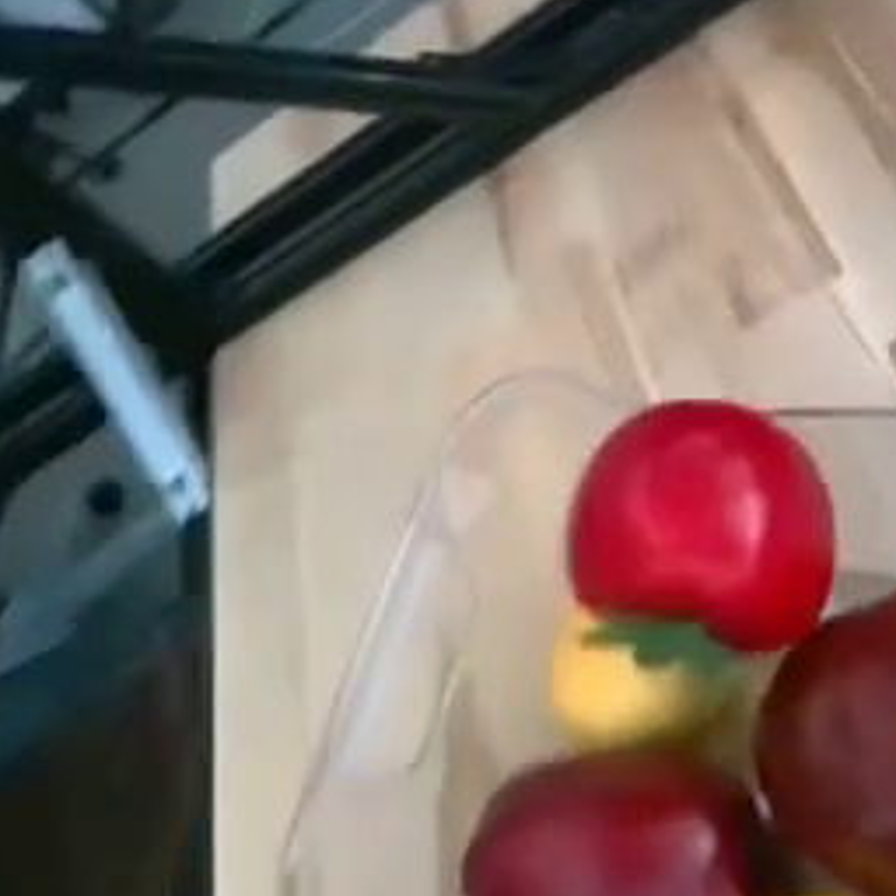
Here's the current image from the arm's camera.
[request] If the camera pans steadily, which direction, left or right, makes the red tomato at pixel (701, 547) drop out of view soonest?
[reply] left
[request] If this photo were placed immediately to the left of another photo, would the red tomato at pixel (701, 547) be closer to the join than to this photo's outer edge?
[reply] yes
